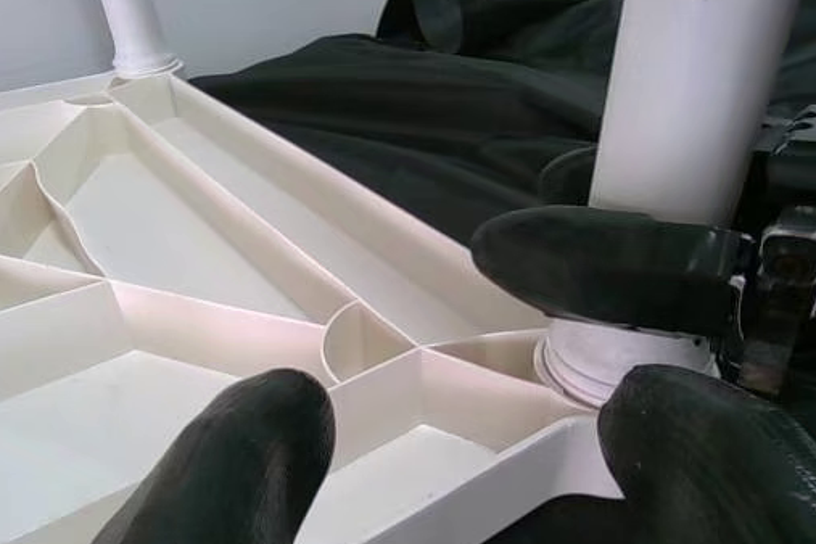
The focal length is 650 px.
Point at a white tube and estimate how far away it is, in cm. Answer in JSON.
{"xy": [142, 52], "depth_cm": 28.6}
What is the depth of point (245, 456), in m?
0.069
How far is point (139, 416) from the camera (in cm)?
13.5
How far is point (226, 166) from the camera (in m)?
0.241
